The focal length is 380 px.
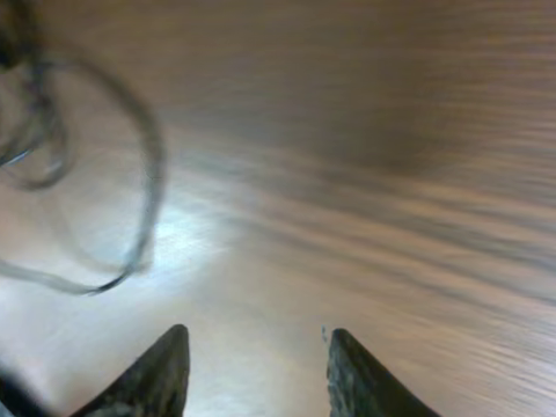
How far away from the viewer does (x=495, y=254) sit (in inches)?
4.50

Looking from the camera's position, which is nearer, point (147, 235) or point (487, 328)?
point (487, 328)

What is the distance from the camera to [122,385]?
2.45 inches

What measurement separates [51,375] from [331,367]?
0.403 meters

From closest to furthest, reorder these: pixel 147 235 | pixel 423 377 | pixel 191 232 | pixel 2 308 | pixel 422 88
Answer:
pixel 422 88 → pixel 423 377 → pixel 191 232 → pixel 147 235 → pixel 2 308

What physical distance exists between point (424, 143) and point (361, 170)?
0.022 metres

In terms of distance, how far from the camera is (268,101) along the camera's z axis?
14.0cm

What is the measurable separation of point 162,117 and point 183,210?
0.149 feet

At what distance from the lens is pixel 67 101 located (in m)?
0.209

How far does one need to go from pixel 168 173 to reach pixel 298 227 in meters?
0.073

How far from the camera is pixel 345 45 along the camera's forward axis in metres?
0.118

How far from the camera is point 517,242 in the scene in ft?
0.362

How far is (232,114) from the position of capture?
0.493ft

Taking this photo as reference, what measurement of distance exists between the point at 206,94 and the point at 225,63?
0.016 metres

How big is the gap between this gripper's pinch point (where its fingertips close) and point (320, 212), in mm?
61

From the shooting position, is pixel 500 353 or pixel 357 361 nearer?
pixel 357 361

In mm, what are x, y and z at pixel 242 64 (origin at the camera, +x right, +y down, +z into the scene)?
(-13, -54, 140)

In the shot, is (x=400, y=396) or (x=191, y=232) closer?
(x=400, y=396)

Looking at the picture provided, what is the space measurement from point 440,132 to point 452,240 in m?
0.034

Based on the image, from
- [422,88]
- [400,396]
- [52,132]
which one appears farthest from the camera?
[52,132]

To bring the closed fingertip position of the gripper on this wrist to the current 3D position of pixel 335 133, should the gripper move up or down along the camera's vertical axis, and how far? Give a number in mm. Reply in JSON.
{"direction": "up", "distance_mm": 60}

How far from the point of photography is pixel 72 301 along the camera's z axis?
0.952 ft

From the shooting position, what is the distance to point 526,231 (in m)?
0.108

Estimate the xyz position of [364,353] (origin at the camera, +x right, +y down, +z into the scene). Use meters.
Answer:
(0.018, 0.030, 0.078)

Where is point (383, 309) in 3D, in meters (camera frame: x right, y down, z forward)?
(0.039, 0.038, 0.141)

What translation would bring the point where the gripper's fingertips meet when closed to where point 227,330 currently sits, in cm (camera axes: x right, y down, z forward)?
(-2.2, 2.9, 10.0)

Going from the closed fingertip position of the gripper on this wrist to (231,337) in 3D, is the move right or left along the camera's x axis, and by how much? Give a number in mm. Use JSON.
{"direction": "left", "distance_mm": 20}
